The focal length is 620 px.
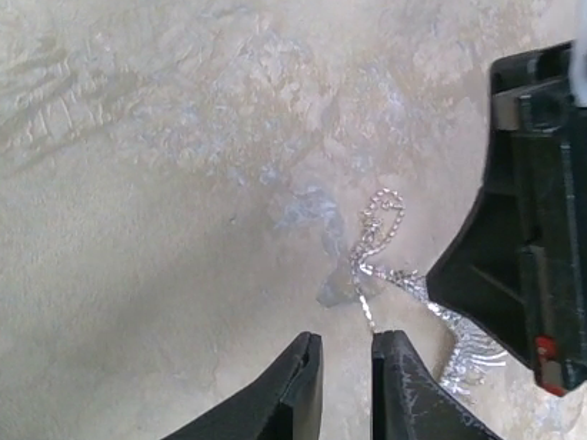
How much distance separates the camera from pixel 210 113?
0.877 ft

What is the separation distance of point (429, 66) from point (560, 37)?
0.382 feet

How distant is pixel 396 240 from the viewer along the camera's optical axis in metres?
0.288

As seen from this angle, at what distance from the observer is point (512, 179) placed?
17.1 cm

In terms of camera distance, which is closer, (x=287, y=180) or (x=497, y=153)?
(x=497, y=153)

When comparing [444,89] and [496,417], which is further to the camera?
[444,89]

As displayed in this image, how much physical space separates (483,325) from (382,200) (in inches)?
3.47

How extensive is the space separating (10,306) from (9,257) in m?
0.017

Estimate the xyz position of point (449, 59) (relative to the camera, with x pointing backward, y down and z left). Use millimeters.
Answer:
(-330, -88, -85)

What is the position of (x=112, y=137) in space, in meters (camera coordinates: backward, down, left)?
(-0.249, -0.031, 0.068)

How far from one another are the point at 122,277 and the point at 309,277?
0.075m

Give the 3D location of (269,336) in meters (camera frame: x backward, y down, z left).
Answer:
(-0.253, 0.047, 0.009)

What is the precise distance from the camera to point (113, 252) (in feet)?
0.781

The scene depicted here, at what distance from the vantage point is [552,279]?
15.7 cm

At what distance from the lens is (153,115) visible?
0.257m

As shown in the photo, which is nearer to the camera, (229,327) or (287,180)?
(229,327)

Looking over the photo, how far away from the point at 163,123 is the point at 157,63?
26mm

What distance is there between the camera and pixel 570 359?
0.161 metres

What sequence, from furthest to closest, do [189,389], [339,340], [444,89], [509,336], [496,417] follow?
[444,89] → [496,417] → [339,340] → [189,389] → [509,336]

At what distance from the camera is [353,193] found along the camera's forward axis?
0.285 metres

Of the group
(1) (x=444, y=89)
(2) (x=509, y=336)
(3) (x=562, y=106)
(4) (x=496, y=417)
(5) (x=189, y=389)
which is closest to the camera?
(3) (x=562, y=106)

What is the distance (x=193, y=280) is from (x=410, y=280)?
0.333 feet

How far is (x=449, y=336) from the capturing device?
0.287 metres
